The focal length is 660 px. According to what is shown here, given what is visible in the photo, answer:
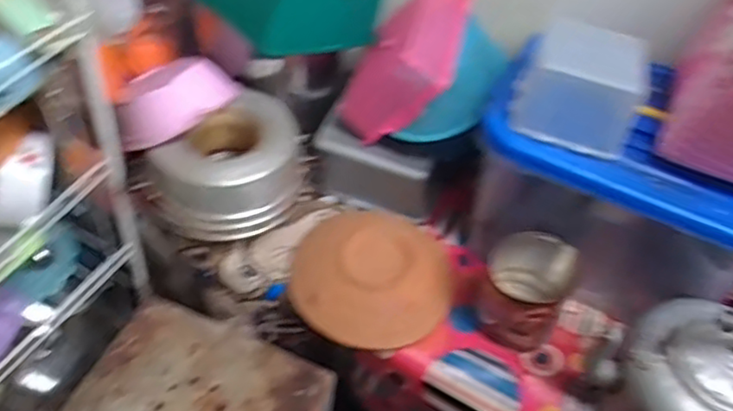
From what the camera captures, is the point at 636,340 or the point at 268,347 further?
the point at 268,347

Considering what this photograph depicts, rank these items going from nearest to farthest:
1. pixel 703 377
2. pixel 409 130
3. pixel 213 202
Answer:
pixel 703 377
pixel 213 202
pixel 409 130

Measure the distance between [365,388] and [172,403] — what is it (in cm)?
37.0

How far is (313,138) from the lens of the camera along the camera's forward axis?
1.30 m

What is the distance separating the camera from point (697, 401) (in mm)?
930

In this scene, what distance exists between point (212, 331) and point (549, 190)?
2.295 ft

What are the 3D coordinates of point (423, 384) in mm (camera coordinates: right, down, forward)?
(100, 311, 1146)

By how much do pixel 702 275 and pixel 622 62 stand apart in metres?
0.37

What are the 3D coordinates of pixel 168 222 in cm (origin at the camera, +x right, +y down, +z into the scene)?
(-35.4, 3.0, 118.5)

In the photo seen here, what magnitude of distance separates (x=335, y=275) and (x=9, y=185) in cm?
53.6

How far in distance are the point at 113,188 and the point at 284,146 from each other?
31.8cm

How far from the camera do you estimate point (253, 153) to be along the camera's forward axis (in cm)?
118.4

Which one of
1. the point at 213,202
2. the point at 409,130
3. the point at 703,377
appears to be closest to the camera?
the point at 703,377

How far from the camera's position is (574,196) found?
1.10 metres

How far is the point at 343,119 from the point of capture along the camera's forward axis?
4.108 ft

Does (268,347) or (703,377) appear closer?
(703,377)

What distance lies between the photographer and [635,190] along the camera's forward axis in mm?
993

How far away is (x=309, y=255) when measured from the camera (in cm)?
117.5

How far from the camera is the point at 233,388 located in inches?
50.03

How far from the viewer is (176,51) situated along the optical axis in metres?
1.39

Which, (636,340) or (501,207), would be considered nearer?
(636,340)

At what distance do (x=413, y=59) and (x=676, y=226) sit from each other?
0.49 metres

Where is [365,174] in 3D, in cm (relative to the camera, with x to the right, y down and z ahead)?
(-0.3, -6.1, 130.6)
